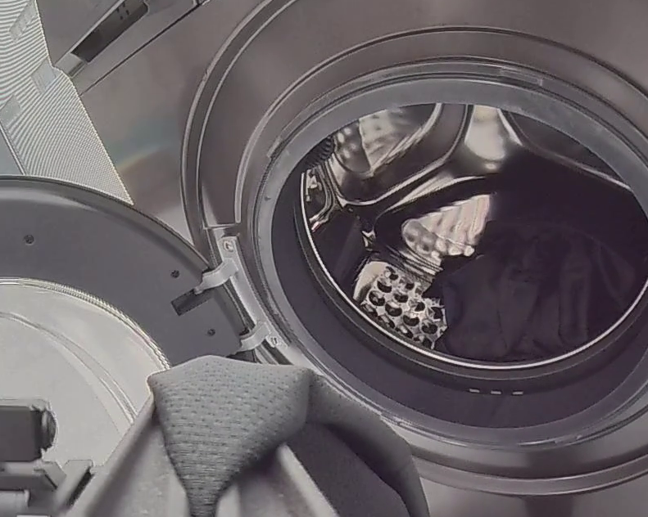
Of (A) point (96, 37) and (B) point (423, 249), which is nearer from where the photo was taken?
(A) point (96, 37)

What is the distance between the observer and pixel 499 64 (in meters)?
0.205

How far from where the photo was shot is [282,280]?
0.383 m

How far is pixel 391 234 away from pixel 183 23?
47.8 centimetres

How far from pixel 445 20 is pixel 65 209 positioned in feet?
0.987

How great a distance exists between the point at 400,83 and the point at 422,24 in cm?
3.5

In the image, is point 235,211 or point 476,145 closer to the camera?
point 235,211

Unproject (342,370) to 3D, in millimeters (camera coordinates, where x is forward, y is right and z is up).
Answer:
(418, 20, -105)

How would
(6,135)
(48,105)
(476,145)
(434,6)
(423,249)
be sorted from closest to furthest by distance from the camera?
(434,6) < (476,145) < (423,249) < (48,105) < (6,135)

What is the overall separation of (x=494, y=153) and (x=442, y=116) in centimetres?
7.6

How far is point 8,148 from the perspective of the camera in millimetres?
2035

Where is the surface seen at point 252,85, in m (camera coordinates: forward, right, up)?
(0.275, -0.046, 0.118)

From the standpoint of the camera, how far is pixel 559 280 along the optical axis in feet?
1.371

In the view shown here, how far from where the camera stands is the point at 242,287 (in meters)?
0.415

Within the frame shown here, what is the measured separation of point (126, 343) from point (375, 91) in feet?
0.920

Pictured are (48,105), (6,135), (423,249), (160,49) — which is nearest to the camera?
(160,49)

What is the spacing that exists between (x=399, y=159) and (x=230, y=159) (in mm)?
316

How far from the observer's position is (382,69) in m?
0.233

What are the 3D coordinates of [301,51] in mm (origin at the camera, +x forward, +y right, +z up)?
(245, -9, 127)

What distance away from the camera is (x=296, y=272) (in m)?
0.409

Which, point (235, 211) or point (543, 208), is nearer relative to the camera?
point (235, 211)

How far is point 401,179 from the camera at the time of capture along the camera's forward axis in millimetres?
600

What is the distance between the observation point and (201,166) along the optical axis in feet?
1.134
